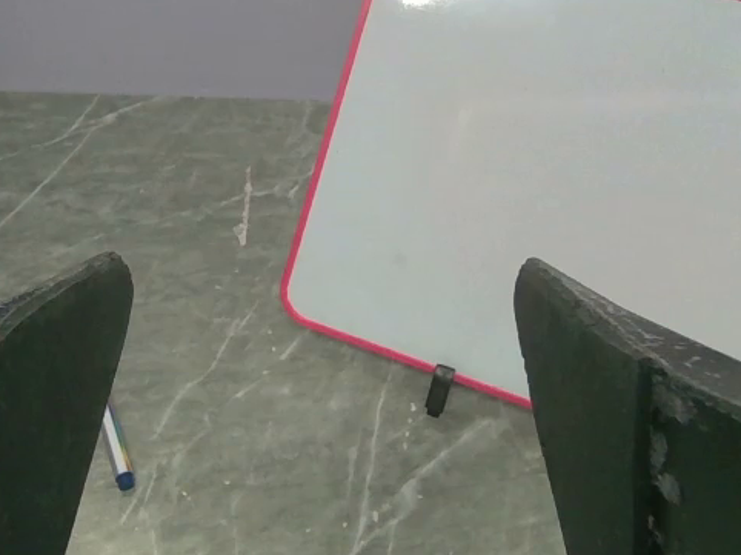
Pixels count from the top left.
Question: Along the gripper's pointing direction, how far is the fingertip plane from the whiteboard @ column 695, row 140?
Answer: The whiteboard @ column 695, row 140: 213 millimetres.

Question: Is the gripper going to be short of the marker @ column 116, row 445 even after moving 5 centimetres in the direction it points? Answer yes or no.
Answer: Yes.

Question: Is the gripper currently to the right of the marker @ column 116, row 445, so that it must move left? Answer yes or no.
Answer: Yes.

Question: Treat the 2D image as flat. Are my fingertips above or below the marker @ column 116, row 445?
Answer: In the 2D image, the fingertips are above the marker @ column 116, row 445.

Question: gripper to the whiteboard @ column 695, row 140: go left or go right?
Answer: Right.

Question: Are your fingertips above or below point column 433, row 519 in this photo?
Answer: The fingertips appear above point column 433, row 519 in the photo.

